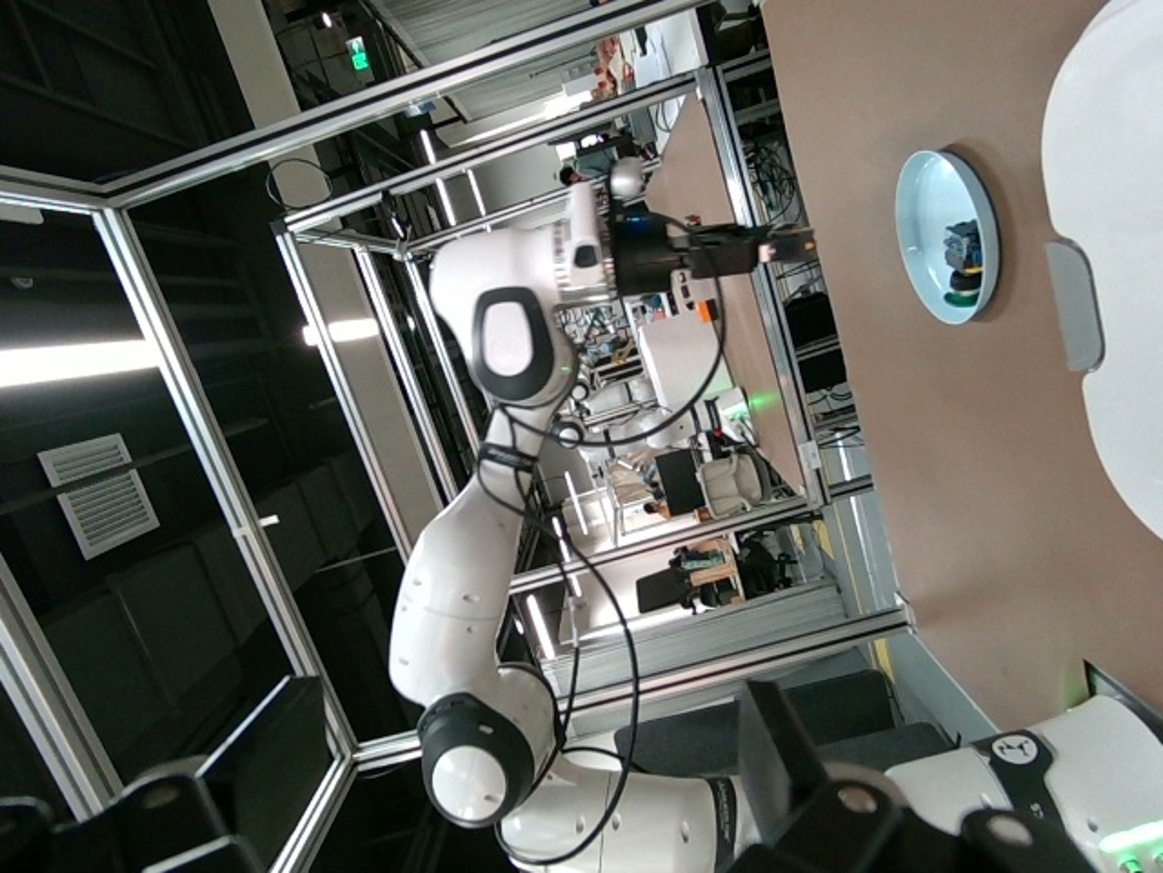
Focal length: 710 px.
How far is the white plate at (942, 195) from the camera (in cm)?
71.4
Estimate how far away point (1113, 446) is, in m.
0.335
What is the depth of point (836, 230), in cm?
108.2
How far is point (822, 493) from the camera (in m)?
1.964
